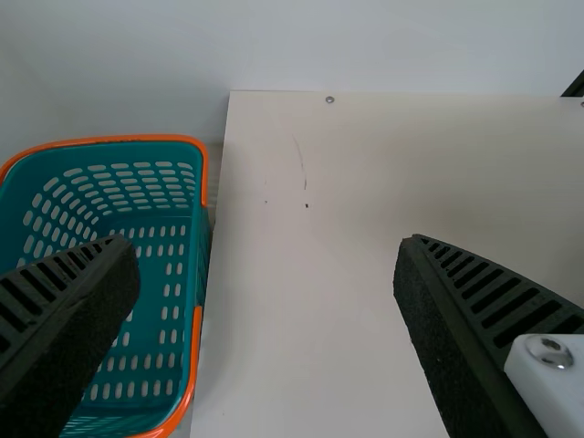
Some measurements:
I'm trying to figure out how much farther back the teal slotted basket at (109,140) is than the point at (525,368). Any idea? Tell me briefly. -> That's about 16.0 inches.
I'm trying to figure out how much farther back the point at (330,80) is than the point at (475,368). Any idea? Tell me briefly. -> That's about 20.2 inches.
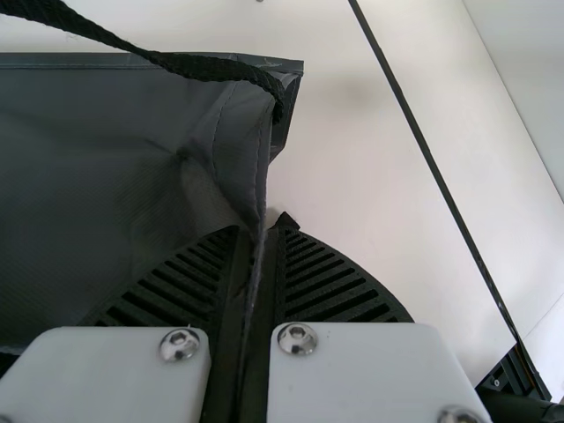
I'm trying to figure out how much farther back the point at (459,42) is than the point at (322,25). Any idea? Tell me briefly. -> That's about 5.9 inches.
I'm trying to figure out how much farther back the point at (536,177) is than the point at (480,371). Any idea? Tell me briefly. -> That's about 7.1 inches.
